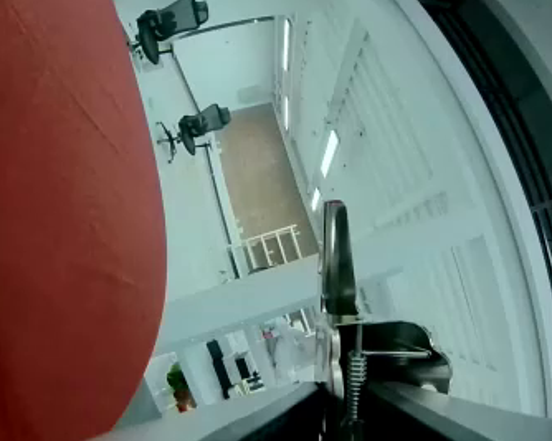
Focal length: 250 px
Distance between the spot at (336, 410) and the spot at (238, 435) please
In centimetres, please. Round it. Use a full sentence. Going straight from the spot at (336, 410) to the spot at (238, 435) covers 4 cm.
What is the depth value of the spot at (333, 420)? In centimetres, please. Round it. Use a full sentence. The z-distance from the camera to the spot at (333, 420) is 8 cm.
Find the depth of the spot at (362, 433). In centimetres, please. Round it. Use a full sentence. The picture puts the spot at (362, 433) at a depth of 7 cm.
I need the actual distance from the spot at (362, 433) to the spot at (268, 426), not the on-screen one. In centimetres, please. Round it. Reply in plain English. Straight-line distance, the spot at (362, 433) to the spot at (268, 426): 5 cm.
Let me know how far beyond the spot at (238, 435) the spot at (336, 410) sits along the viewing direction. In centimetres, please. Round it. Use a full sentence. Along the optical axis, the spot at (336, 410) is offset behind the spot at (238, 435) by 2 cm.
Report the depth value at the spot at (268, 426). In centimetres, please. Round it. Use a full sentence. The spot at (268, 426) is at a depth of 6 cm.
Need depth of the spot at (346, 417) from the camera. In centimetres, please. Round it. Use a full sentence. The spot at (346, 417) lies at roughly 7 cm from the camera.
